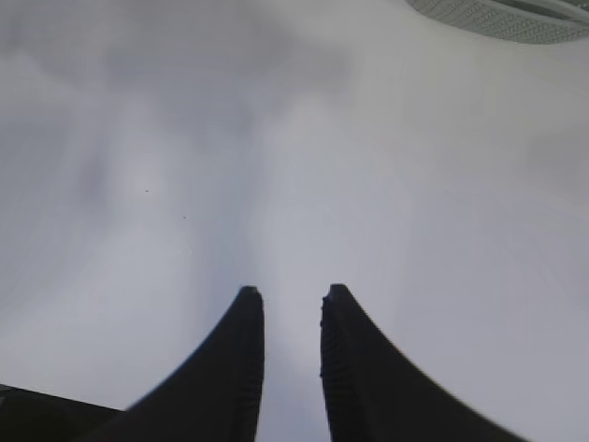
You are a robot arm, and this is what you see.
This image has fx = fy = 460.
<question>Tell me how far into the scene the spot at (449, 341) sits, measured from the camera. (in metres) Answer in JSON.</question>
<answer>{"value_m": 0.351}</answer>
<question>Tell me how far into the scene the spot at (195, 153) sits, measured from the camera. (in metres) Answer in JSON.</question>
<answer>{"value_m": 0.335}</answer>
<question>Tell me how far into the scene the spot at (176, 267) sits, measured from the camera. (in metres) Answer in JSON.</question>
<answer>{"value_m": 0.343}</answer>
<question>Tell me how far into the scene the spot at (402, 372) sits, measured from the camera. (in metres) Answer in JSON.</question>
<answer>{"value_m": 0.079}</answer>
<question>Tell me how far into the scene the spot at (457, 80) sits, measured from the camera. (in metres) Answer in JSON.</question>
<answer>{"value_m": 0.333}</answer>
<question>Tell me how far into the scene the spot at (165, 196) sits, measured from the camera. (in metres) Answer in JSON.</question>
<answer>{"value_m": 0.338}</answer>
